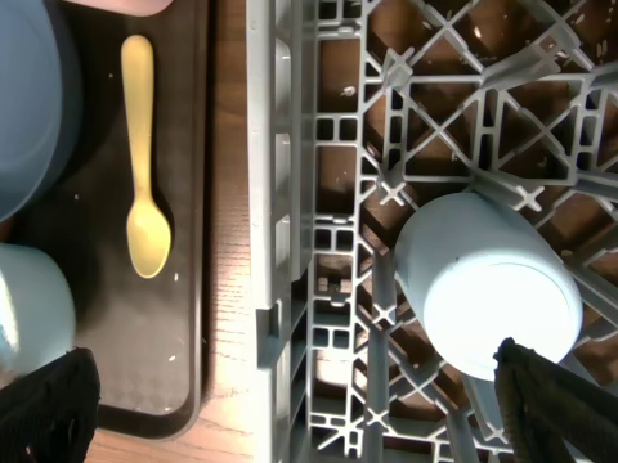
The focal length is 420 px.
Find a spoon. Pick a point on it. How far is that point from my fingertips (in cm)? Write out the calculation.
Where the fingertips would meet: pixel (287, 382), depth ≈ 9.5 cm
Spoon: pixel (147, 230), depth ≈ 29.2 cm
Forward = object depth - fingertip depth = 29.2 - 9.5 = 19.7 cm
Right of the fingertips ≈ -9.8 cm
Down from the fingertips ≈ -3.4 cm
Total distance = √(forward² + right² + down²) = √(19.7² + (-9.8)² + (-3.4)²) = 22.3 cm
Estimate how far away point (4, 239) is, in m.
0.325
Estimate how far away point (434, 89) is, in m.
0.237
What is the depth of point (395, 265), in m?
0.238
